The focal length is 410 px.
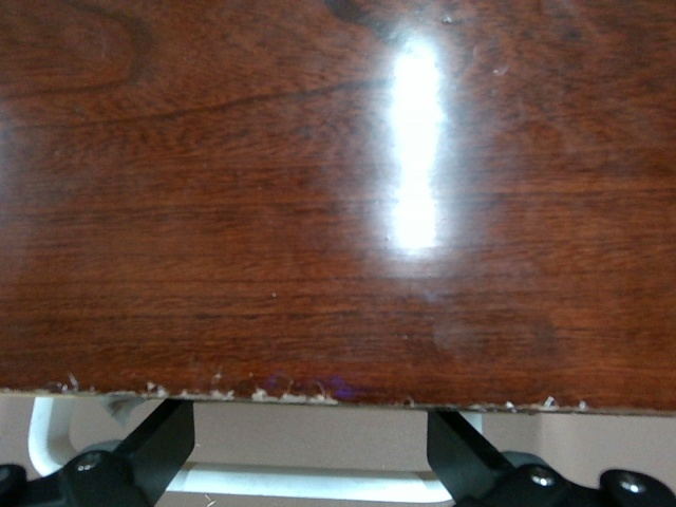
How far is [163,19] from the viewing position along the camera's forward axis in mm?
136

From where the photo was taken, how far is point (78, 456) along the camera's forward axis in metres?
0.105

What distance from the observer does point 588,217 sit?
0.111 meters

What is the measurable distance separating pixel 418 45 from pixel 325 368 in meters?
0.101

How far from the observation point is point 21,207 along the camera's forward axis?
4.64 inches

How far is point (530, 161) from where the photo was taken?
0.115 metres

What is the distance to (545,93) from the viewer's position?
12.1 cm

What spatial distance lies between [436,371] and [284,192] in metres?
0.063

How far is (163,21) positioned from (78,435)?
1.000ft

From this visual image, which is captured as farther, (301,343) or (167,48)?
(167,48)

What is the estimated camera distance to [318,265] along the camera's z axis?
0.360ft

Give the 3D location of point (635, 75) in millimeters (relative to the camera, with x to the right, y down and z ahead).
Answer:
(88, -55, 121)

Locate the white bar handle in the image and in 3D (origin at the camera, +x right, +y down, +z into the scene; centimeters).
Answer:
(306,484), at (-1.3, 8.7, 15.6)

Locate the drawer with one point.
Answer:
[317,211]

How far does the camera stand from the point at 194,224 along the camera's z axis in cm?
11.4

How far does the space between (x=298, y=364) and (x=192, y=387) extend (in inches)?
1.07

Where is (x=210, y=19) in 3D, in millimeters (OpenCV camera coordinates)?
(-44, -80, 135)

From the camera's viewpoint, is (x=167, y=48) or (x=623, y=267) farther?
(x=167, y=48)
